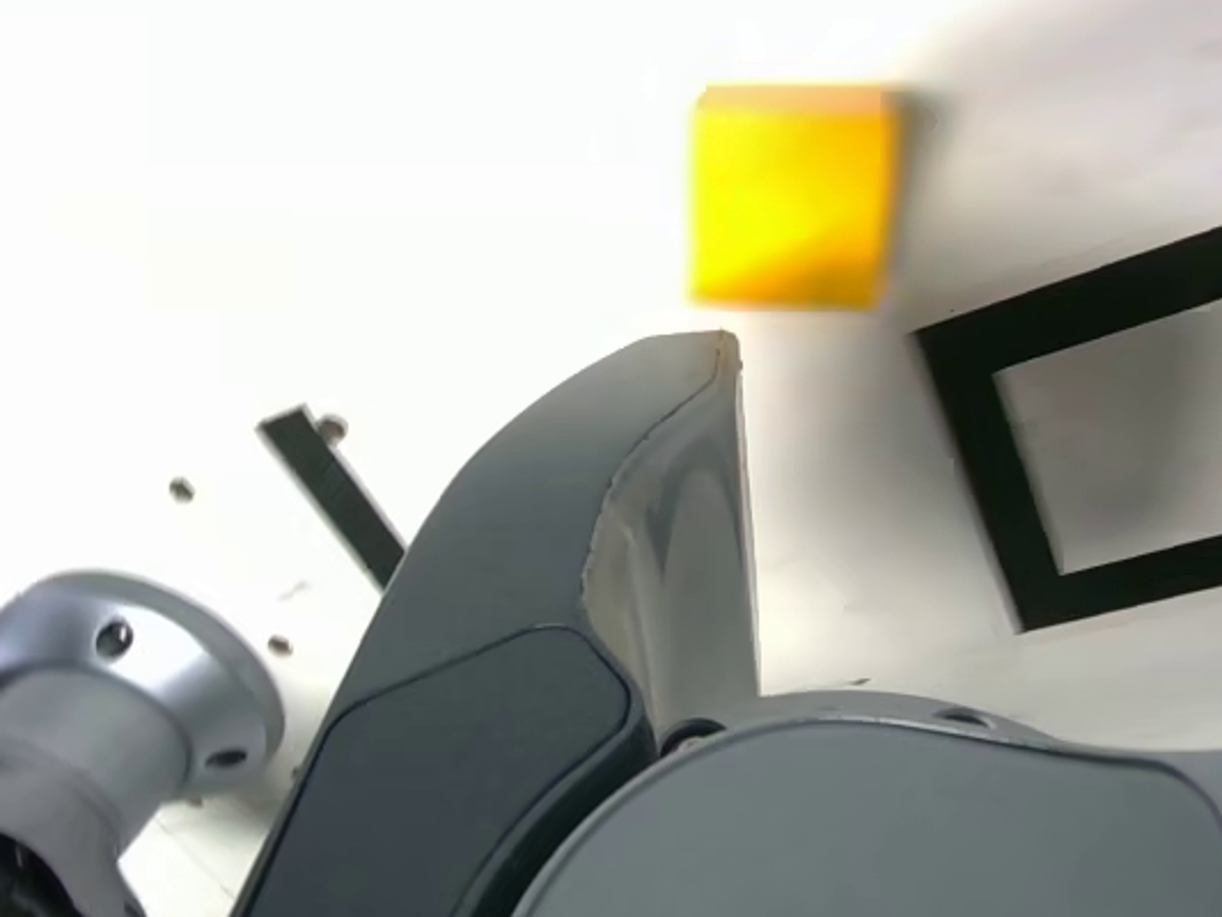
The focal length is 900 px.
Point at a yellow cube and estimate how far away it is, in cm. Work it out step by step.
Location: (792, 159)
Opposite edges: (692, 194), (892, 197)
Span in the image = √((892 − 692)² + (197 − 194)²) = 200 px
Actual span ≈ 3.9 cm
Depth = focal length × actual span / span in the image = 900 × 3.9 / 200 = 17.6 cm
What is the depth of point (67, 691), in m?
0.293
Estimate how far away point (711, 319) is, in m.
0.236
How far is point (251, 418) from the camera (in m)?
0.270
